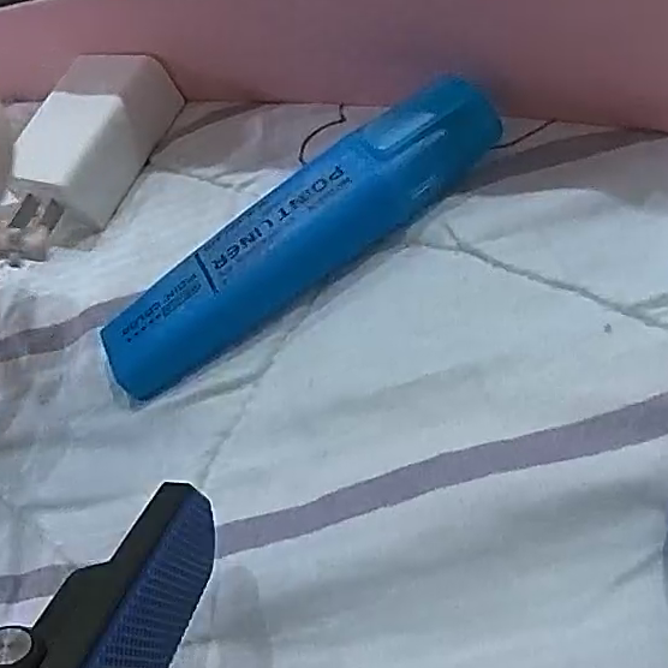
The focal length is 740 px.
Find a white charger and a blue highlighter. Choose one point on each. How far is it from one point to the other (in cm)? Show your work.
White charger: pixel (94, 144), depth: about 18.6 cm
Blue highlighter: pixel (304, 234), depth: about 15.4 cm
Gap across the image: about 7.3 cm
Depth gap = 18.6 - 15.4 = 3.2 cm
Total distance = sqrt(gap across the image^2 + depth gap^2) = sqrt(7.3^2 + 3.2^2) = 8.0 cm
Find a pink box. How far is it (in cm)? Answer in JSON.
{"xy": [454, 36], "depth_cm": 15.8}
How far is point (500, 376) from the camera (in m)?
0.14
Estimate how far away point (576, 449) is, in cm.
12.4
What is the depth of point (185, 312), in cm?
15.2
